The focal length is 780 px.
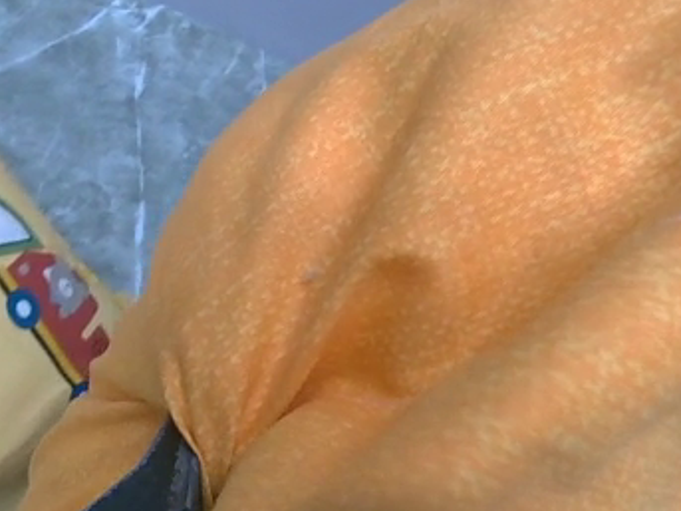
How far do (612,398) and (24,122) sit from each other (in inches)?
18.39

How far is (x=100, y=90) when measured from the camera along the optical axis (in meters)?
0.527

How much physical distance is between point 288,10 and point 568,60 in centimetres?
50.8

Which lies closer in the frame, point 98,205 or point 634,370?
point 634,370

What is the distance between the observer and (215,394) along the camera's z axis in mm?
110

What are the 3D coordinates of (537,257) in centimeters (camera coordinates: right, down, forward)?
(2.6, 0.0, 10.9)

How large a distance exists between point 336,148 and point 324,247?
0.017 meters

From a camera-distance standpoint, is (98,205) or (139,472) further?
(98,205)

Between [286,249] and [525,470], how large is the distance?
0.047m

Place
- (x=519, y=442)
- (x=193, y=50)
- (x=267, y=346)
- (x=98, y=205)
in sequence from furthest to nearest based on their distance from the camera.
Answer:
(x=193, y=50), (x=98, y=205), (x=267, y=346), (x=519, y=442)

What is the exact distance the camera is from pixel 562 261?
0.109 m

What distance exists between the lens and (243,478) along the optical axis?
9.8cm

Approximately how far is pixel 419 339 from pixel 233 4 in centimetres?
53.0

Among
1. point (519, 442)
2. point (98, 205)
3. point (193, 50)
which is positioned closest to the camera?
point (519, 442)

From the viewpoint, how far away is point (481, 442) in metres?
0.089

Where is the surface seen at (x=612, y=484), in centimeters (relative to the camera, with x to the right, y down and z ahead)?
(3.3, 2.8, 9.7)

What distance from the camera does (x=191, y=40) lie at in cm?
58.9

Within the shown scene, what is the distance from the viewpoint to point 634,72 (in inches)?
4.56

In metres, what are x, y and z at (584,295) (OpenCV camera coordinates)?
(0.031, 0.005, 0.103)

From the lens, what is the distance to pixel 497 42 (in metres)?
0.118

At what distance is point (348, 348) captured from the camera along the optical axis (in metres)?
0.110
